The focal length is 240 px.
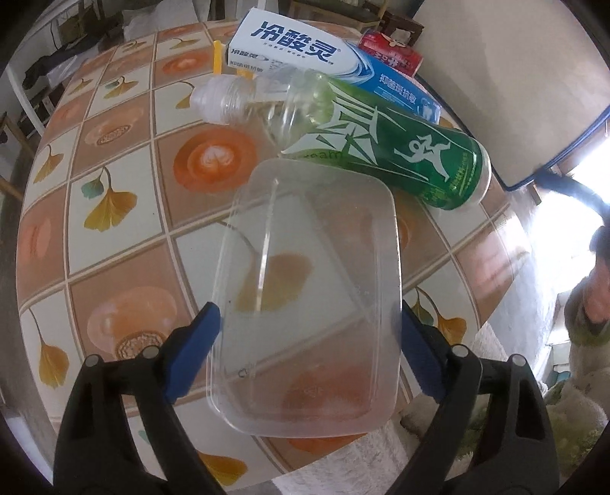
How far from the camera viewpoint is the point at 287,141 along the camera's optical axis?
0.136m

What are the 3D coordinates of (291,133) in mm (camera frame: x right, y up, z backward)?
(-9, 66, -131)

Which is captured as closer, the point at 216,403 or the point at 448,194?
the point at 216,403

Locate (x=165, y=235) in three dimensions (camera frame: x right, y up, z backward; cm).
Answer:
(-9.5, 0.4, -13.7)

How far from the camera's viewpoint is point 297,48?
131 mm

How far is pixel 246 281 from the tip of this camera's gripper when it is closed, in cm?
3.9

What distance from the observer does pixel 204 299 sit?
12.9 cm

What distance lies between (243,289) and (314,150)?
97mm

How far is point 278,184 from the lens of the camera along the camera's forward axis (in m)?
0.168

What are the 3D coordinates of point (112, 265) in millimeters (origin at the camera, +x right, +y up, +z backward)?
(-134, -16, -121)

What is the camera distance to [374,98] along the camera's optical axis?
0.132 m

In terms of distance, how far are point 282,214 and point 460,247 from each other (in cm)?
16.1

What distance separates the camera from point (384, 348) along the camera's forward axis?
13.8 centimetres

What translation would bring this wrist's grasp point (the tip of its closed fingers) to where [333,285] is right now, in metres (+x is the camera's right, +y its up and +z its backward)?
(0.017, 0.007, -0.018)

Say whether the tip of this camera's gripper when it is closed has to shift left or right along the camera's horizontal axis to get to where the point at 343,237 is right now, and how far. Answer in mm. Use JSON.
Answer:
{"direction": "right", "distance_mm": 26}

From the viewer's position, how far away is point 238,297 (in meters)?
0.134

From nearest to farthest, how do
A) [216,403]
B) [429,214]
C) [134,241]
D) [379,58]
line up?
1. [216,403]
2. [134,241]
3. [429,214]
4. [379,58]

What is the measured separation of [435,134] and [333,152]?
0.242 feet

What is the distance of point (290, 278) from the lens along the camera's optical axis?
145mm

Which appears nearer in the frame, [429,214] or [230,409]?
[230,409]

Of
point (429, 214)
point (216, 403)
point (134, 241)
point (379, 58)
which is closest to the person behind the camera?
point (216, 403)

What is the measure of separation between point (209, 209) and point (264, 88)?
3.49 inches

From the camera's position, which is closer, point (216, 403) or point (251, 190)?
point (216, 403)

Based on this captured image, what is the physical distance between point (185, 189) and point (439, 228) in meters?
0.210

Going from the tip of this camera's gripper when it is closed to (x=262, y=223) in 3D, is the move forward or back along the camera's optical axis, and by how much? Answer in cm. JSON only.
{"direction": "forward", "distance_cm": 2.4}

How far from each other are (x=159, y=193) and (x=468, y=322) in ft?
0.887

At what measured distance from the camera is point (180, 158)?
160mm
